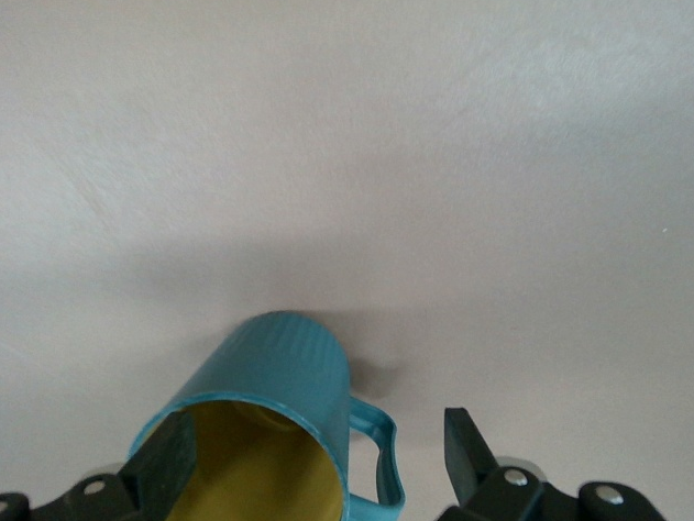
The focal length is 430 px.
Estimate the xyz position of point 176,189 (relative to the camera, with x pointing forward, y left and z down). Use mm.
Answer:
(222, 89, -37)

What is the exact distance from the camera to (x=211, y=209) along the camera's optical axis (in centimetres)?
22.3

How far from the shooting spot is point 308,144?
8.48 inches

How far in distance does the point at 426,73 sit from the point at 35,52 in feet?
0.63

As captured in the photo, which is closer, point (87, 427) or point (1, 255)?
point (1, 255)

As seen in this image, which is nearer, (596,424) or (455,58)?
(455,58)

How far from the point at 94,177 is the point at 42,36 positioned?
0.07 m

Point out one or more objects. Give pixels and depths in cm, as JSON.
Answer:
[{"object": "handle", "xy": [383, 459], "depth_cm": 20.4}, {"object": "teal cup", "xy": [281, 361], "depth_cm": 17.8}]

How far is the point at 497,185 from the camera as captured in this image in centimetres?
21.5

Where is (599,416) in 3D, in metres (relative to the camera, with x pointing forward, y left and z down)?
(0.238, -0.143, 0.088)

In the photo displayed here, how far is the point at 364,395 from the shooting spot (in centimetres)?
24.1

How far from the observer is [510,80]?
0.20 m

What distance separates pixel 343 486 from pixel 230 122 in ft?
0.56

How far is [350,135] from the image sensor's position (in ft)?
0.70

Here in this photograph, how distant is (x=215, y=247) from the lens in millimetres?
228

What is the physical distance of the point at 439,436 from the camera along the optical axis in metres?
0.24

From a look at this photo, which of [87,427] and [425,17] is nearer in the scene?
[425,17]

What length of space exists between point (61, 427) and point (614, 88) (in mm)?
360
